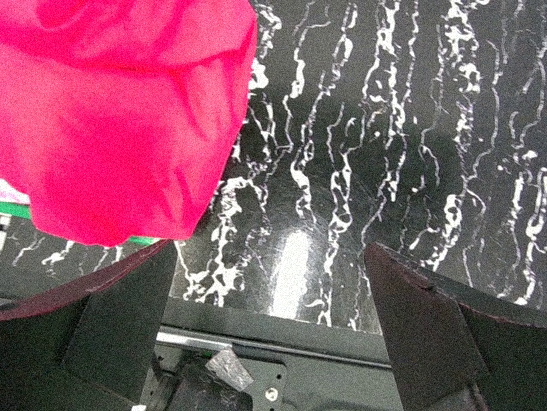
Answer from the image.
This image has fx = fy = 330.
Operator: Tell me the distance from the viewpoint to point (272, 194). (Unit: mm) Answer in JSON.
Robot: {"answer_mm": 418}
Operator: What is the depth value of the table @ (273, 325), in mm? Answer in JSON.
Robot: {"answer_mm": 414}
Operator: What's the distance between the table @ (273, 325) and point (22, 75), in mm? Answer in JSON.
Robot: {"answer_mm": 349}
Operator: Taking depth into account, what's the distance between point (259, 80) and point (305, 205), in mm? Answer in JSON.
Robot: {"answer_mm": 169}
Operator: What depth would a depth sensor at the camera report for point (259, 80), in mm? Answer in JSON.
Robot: {"answer_mm": 424}
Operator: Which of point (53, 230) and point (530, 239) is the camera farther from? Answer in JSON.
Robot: {"answer": "point (530, 239)"}
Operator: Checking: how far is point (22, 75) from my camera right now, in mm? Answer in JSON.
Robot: {"answer_mm": 238}
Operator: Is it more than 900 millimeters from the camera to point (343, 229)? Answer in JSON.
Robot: {"answer": false}
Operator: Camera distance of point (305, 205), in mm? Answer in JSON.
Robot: {"answer_mm": 424}
